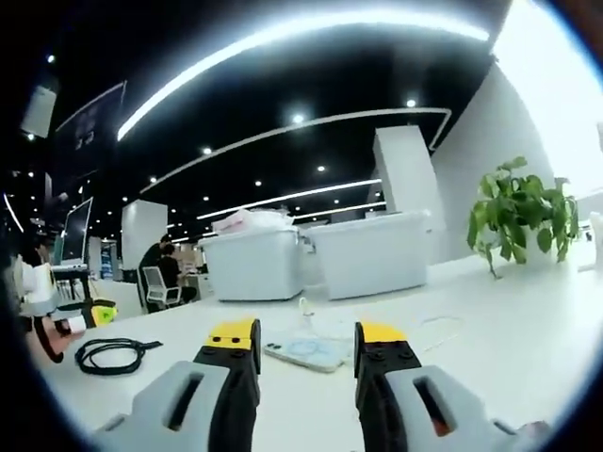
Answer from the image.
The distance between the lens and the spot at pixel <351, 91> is 89 in.
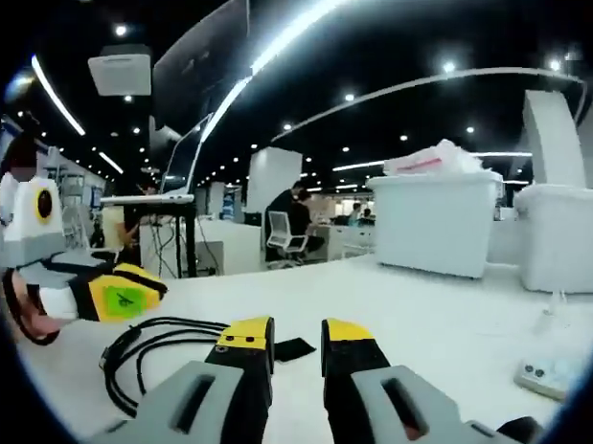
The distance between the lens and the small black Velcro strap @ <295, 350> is 8 in.
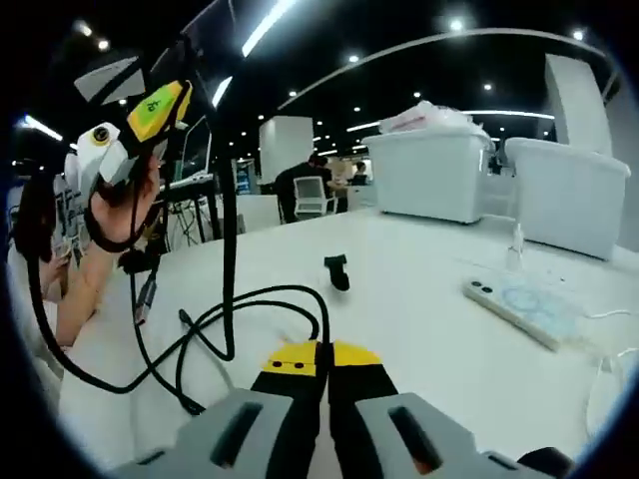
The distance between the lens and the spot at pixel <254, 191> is 209 in.
